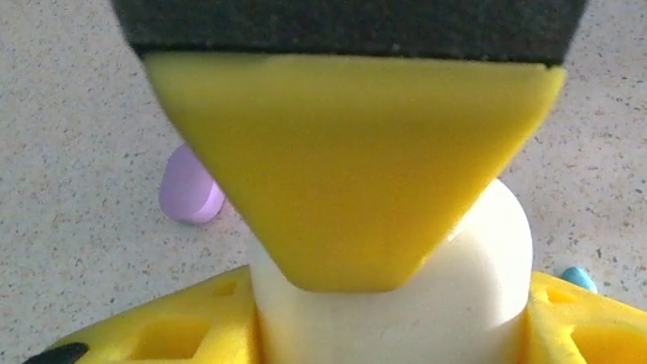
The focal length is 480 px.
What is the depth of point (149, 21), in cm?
3.7
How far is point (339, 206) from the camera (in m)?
0.05
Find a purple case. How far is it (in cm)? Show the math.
Pixel: (189, 187)
Edge pixels: (165, 166), (208, 220)
Size in the image = √((208 - 165)² + (220 - 166)²) = 69 px
Real size ≈ 5.0 cm
Depth = focal length · real size / size in the image = 480 · 5.0 / 69 = 34.8 cm
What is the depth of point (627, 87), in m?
0.33
